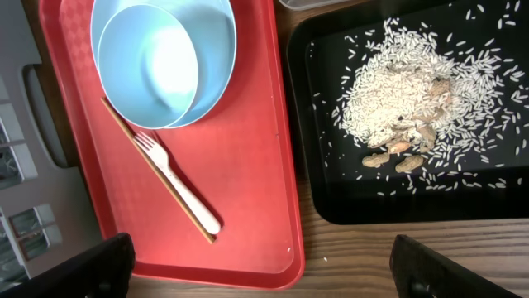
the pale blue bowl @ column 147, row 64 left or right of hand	left
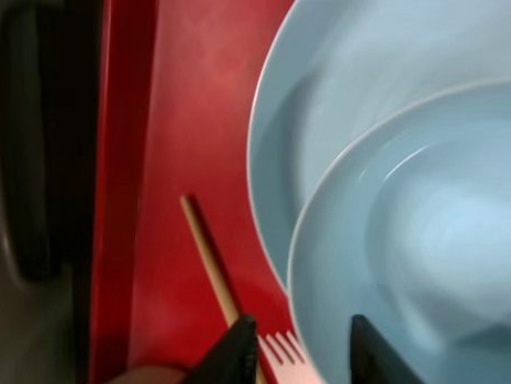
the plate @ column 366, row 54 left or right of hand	right
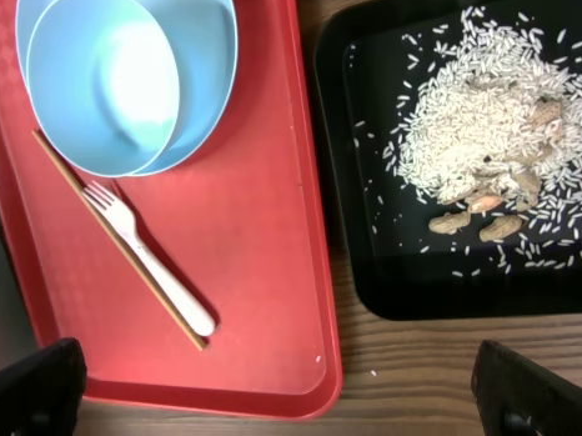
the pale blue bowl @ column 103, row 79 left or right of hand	left
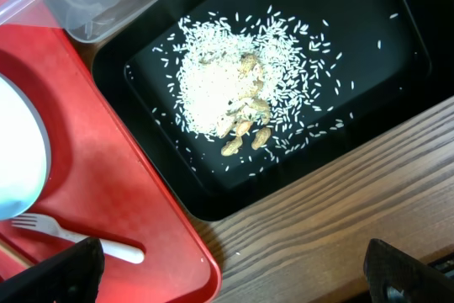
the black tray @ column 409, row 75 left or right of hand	right
